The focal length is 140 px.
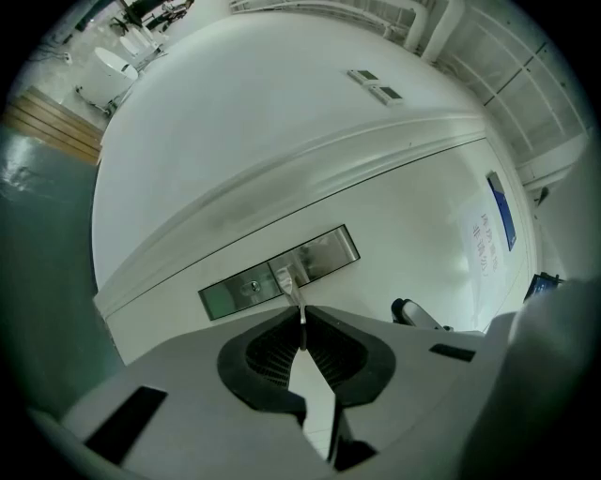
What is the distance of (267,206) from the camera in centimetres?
25.4

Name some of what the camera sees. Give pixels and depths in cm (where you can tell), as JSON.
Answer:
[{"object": "white door", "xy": [405, 178], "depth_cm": 25.6}, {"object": "dark stub", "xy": [418, 314]}, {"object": "key", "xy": [299, 305]}, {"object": "steel lock plate", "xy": [278, 272], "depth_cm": 24.4}, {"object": "small round keyhole", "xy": [254, 287], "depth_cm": 24.5}]

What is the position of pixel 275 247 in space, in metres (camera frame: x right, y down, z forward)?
(-0.044, 0.018, 0.253)

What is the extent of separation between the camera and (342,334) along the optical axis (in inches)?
2.51

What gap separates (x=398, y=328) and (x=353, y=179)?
0.864 feet

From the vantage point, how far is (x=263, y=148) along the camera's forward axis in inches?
10.45

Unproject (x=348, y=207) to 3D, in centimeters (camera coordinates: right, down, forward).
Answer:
(9.2, -5.8, 25.7)

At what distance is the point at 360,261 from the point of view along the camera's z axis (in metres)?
0.248

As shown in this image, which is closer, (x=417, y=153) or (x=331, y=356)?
(x=331, y=356)

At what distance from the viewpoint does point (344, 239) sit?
246mm

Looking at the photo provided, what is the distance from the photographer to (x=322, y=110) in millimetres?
275

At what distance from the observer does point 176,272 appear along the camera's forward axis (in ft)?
0.861

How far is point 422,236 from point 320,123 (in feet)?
1.093

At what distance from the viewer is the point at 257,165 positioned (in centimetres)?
24.3

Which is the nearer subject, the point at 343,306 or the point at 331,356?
the point at 331,356

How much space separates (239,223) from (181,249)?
152 mm

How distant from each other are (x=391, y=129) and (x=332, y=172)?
0.607 feet
